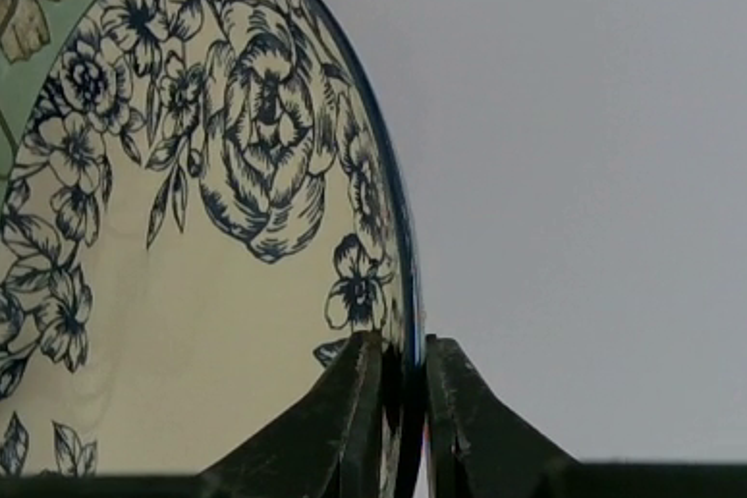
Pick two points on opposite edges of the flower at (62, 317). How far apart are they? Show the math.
Actual span ≈ 2.9 cm
Endpoints: (59, 362), (66, 270)
Span in the image = sqrt((66 - 59)^2 + (362 - 270)^2) = 92 px
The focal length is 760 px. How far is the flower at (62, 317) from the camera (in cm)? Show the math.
Distance from the camera = focal length * actual span / span in the image = 760 * 2.9 / 92 = 24.0 cm
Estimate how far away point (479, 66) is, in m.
0.425
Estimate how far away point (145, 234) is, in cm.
21.9
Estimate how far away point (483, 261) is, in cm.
43.7
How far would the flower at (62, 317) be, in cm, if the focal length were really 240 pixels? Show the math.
Distance from the camera = focal length * actual span / span in the image = 240 * 2.9 / 92 = 7.6 cm
